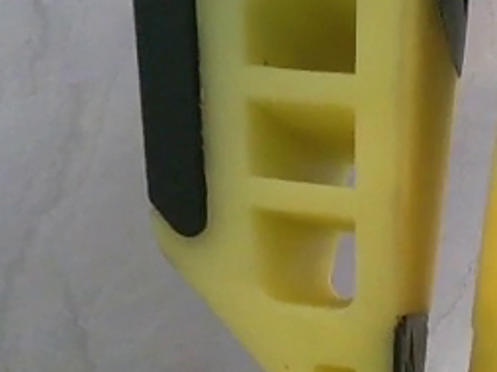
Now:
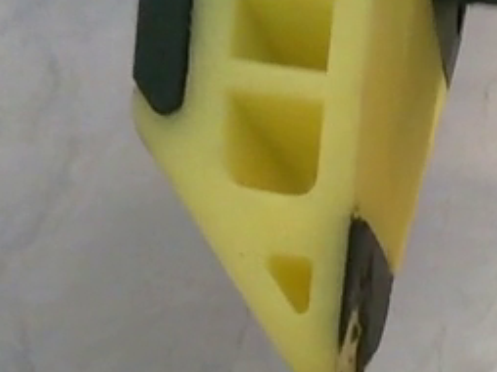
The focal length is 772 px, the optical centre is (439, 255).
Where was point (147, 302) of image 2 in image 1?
hidden
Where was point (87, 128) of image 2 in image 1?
[87, 73]
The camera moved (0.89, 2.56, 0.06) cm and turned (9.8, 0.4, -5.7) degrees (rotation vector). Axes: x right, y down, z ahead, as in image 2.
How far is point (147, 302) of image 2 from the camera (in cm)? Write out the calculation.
Same point in image 1: hidden, so can't triangulate
Depth by eye ≈ 33.5 cm
